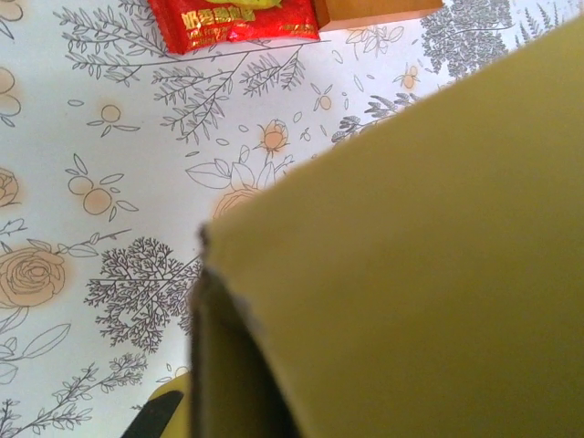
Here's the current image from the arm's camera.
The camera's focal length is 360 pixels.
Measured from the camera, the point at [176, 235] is 190 millimetres away.
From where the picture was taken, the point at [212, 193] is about 199 millimetres away.
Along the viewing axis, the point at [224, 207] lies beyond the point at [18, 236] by 52 millimetres.
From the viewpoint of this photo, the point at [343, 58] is 245 millimetres away.
